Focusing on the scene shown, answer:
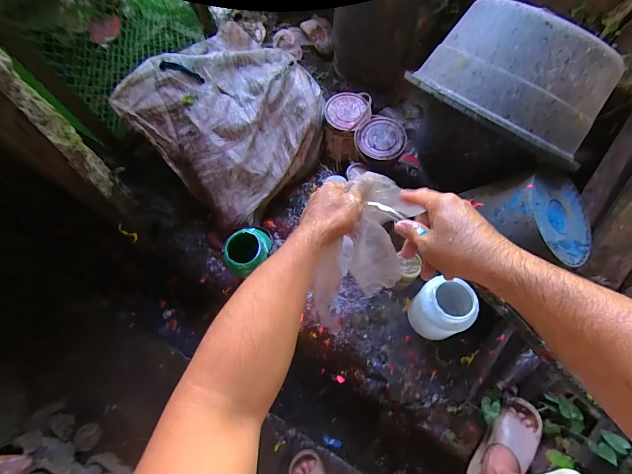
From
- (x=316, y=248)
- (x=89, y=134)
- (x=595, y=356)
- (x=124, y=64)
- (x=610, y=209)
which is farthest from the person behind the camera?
(x=124, y=64)

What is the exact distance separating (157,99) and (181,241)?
509 mm

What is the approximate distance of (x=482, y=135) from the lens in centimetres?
85.5

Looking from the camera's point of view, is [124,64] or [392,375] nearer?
[392,375]

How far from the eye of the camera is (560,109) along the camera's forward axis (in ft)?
2.496

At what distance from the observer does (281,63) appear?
126.7cm

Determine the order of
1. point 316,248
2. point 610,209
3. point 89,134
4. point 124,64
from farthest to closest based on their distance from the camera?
point 124,64
point 89,134
point 610,209
point 316,248

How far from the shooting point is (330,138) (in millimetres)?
1318

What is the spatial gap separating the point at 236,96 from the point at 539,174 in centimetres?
99.0

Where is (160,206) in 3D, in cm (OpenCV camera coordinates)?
(-61.2, -12.1, 128.6)

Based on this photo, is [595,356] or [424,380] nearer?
[595,356]

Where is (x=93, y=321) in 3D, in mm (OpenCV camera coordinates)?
(-975, 368, 1427)

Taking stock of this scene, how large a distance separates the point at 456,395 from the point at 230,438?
1002mm

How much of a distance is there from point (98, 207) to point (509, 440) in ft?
4.686

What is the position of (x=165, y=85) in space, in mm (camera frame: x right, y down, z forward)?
(-517, -523, 1123)

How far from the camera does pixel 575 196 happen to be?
3.015ft

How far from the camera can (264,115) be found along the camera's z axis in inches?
46.23

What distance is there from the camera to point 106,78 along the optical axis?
1.241 metres

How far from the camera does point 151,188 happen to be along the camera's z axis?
1.237 metres

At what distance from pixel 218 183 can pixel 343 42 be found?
0.798 m

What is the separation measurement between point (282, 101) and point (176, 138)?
1.296ft

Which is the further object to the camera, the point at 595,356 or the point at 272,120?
the point at 272,120

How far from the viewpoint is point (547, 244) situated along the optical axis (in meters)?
0.780
